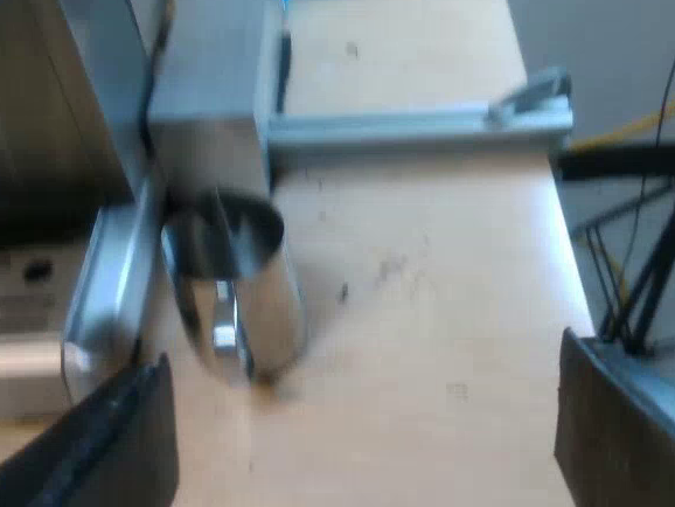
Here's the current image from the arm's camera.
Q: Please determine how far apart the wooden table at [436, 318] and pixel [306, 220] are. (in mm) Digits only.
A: 140
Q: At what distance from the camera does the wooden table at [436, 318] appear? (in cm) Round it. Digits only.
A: 48
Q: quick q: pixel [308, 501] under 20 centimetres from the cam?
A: No
